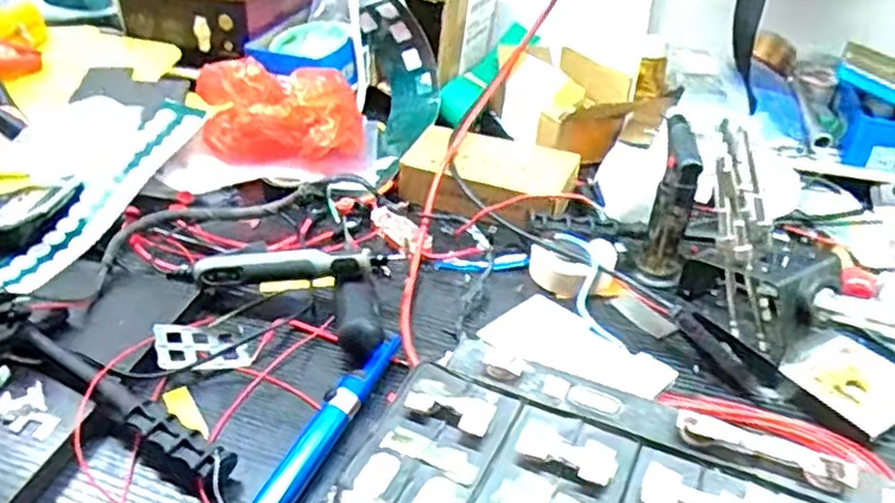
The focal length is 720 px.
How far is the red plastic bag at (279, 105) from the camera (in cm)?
70.2
